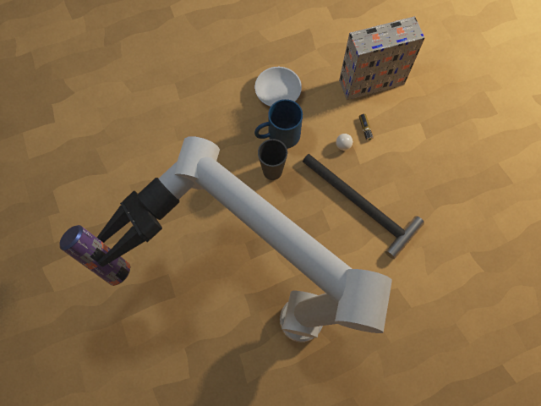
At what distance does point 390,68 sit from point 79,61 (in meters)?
0.781

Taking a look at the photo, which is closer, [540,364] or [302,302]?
[302,302]

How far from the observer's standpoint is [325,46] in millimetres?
1385

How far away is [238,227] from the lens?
1.229 m

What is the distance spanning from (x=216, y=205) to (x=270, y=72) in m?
0.366

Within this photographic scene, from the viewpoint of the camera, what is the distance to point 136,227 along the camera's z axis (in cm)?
95.2

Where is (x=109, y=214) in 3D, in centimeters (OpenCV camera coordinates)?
(-37.4, 2.6, 124.0)

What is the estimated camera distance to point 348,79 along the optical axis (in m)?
1.270

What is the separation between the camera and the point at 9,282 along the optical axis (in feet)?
3.905

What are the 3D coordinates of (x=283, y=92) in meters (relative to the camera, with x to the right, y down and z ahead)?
(0.033, -0.276, 1.337)

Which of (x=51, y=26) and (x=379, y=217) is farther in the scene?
(x=51, y=26)

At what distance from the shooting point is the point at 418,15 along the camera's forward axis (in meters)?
1.415

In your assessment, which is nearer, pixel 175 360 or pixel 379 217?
pixel 175 360

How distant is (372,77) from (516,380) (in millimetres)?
735

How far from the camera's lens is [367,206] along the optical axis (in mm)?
1217

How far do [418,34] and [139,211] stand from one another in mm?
706

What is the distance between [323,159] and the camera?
1.283 m
